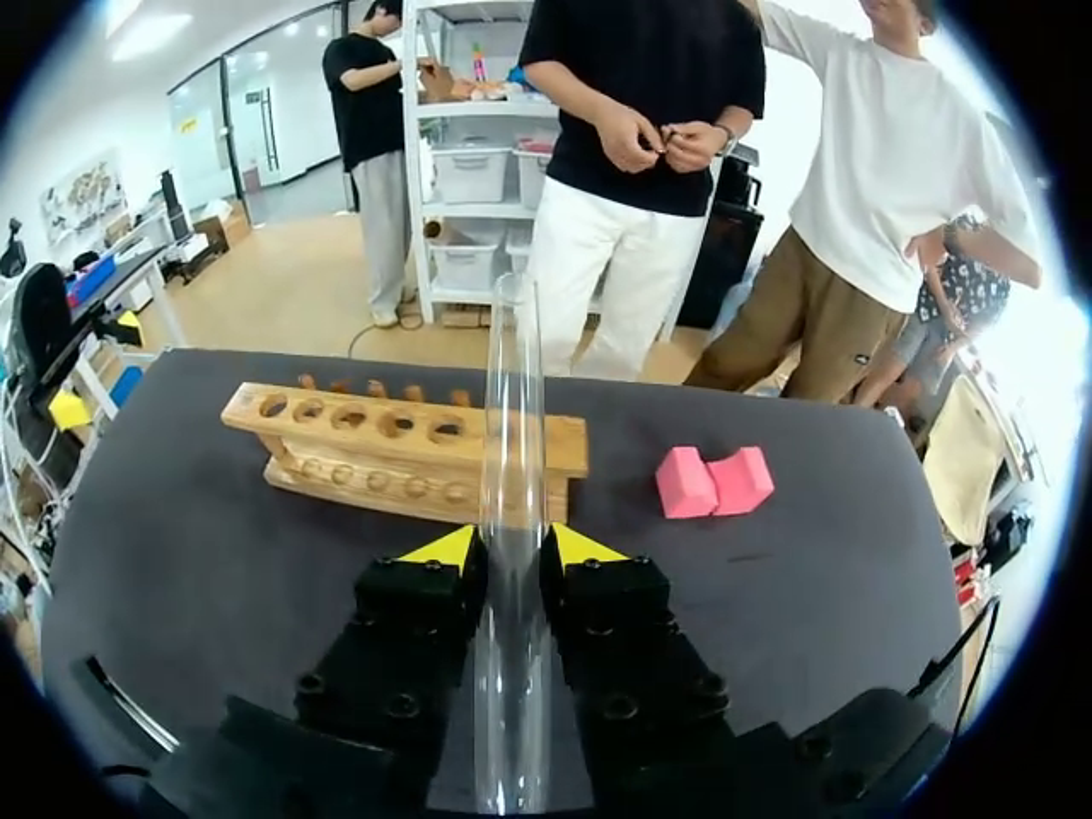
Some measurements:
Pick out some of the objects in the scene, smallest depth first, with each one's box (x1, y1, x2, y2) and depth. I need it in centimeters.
1. wooden test tube rack: [222, 382, 589, 524], 18.1 cm
2. pink foam block: [655, 447, 718, 519], 22.8 cm
3. pink foam block: [708, 447, 775, 515], 23.6 cm
4. white storage shelf: [418, 101, 558, 119], 94.6 cm
5. clear plastic storage bin: [514, 145, 551, 210], 105.7 cm
6. clear plastic storage bin: [432, 140, 512, 203], 111.9 cm
7. white storage shelf: [423, 195, 536, 220], 122.3 cm
8. clear plastic storage bin: [430, 225, 503, 292], 141.7 cm
9. clear plastic storage bin: [505, 227, 532, 275], 144.1 cm
10. white storage shelf: [432, 285, 601, 316], 154.1 cm
11. cardboard box: [440, 304, 481, 329], 163.3 cm

